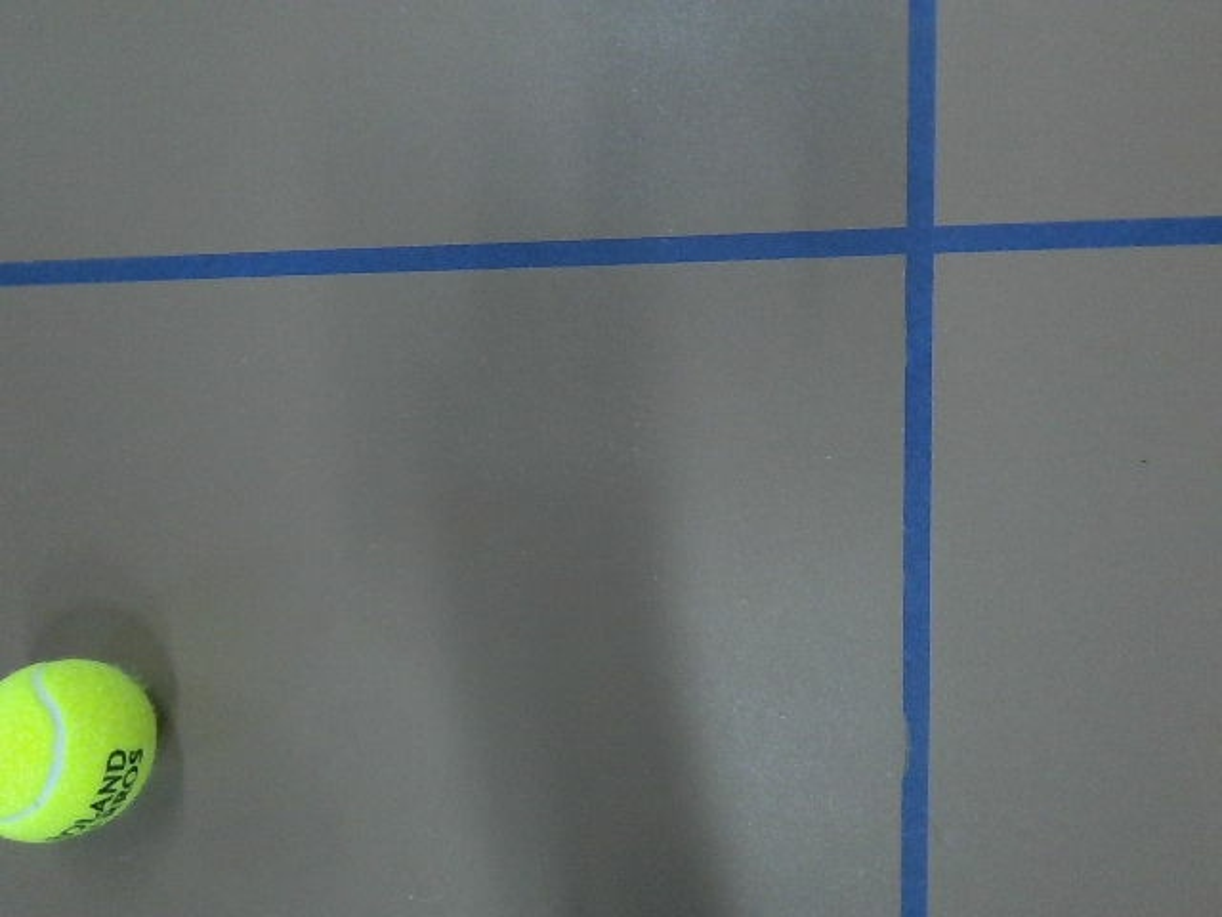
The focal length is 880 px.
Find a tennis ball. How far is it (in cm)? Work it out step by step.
Pixel: (79, 725)
Opposite edges: (78, 660), (78, 833)
Size in the image = 833 - 660 = 173 px
Physical size ≈ 6.5 cm
Depth = focal length * physical size / size in the image = 880 * 6.5 / 173 = 33.1 cm
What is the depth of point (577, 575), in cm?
35.4
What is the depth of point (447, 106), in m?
0.35
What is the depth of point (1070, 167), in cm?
32.2
